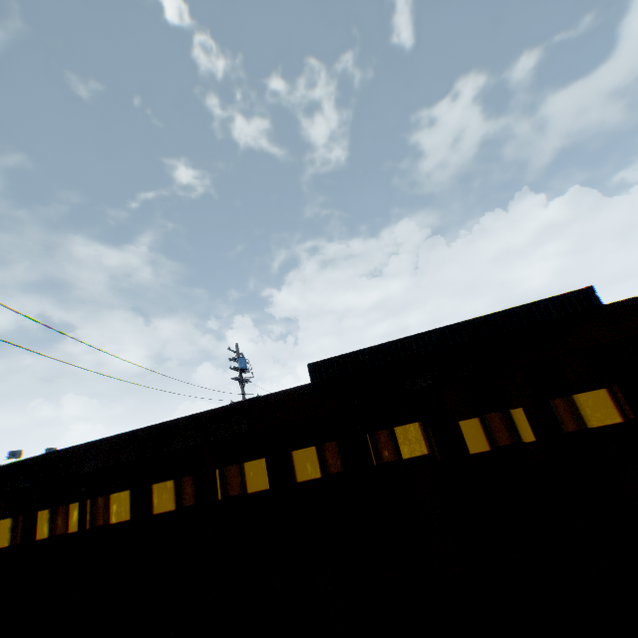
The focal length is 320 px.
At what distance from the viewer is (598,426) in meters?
1.50

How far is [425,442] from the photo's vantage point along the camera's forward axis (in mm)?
1652

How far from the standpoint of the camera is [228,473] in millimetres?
1860

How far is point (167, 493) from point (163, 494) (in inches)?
1.1

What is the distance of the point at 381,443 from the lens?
1.72m

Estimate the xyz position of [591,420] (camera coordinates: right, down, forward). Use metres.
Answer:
(1.30, 0.48, 1.52)

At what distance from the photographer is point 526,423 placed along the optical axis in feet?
5.16

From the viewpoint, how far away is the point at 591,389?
61.1 inches

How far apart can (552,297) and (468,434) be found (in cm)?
1465

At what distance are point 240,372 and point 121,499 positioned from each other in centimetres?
1943

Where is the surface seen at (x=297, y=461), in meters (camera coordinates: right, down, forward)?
(-0.12, 0.79, 1.77)

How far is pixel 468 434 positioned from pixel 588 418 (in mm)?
550

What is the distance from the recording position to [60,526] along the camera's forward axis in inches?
78.9

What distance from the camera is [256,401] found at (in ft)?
6.28

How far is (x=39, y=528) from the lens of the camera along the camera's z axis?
6.59 feet

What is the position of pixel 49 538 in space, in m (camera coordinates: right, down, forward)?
(-1.68, 1.37, 1.98)
